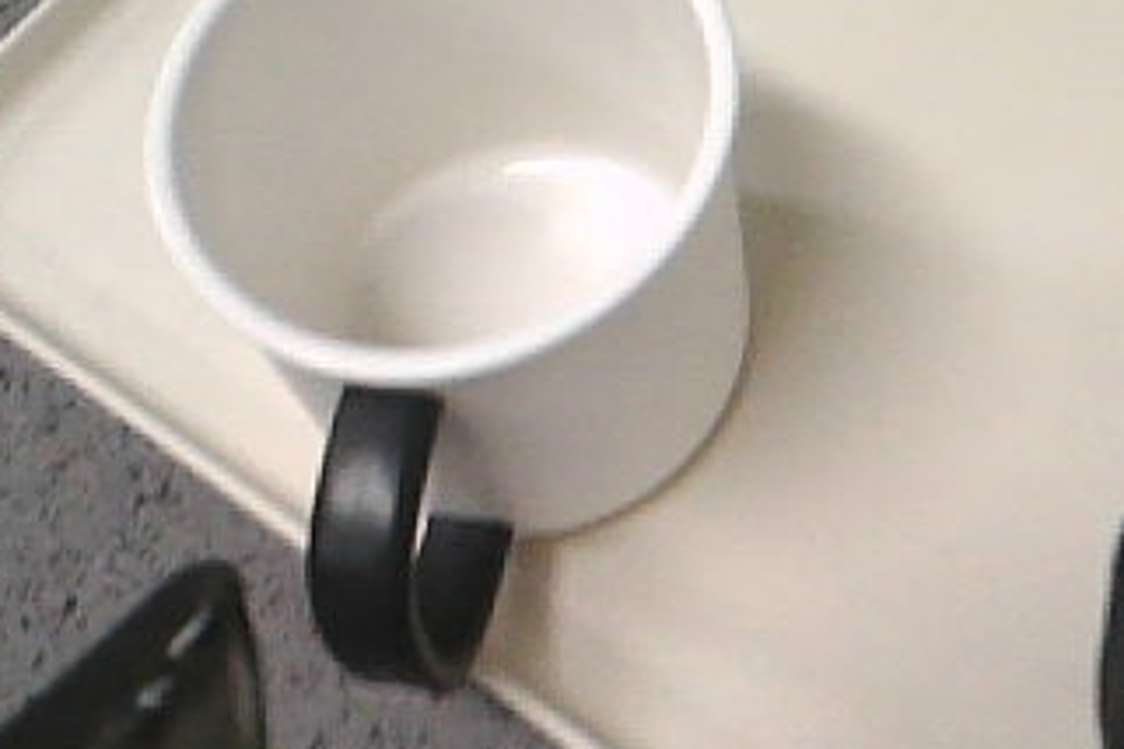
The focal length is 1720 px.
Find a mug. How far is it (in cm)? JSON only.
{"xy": [446, 117], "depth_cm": 34.3}
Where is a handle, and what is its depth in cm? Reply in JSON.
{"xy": [400, 575], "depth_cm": 25.4}
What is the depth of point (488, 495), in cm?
29.1
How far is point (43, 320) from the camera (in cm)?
35.6
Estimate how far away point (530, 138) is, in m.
0.361
